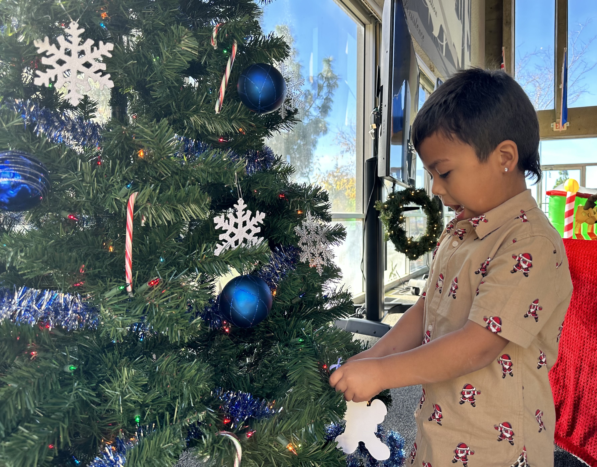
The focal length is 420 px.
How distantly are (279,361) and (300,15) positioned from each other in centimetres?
269

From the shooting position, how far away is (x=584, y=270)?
1327 mm

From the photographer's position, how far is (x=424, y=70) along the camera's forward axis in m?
5.15

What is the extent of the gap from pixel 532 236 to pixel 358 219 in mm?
2908

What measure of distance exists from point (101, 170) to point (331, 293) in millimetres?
545

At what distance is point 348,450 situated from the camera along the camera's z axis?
66 cm

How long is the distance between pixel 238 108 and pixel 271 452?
0.51 meters

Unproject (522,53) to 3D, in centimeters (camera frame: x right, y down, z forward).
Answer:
(343, -276, 643)

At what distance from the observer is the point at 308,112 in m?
2.91

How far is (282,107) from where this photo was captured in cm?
91

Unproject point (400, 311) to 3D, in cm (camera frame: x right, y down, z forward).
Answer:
(72, 55, 295)

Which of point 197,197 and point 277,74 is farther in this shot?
point 277,74

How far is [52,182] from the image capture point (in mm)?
542

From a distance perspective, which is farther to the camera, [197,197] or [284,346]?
[284,346]

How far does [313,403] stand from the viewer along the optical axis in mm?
542

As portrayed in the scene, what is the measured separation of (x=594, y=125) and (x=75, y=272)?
7.63 metres

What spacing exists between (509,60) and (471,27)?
6.20 feet

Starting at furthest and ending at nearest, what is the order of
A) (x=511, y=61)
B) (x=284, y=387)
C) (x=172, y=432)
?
(x=511, y=61) → (x=284, y=387) → (x=172, y=432)

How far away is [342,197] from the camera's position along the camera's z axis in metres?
3.41

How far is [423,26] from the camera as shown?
229 cm

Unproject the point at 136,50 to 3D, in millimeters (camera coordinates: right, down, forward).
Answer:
(-232, -263, 603)

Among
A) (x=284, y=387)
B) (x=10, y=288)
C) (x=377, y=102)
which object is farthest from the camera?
(x=377, y=102)

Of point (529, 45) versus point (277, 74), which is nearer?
point (277, 74)
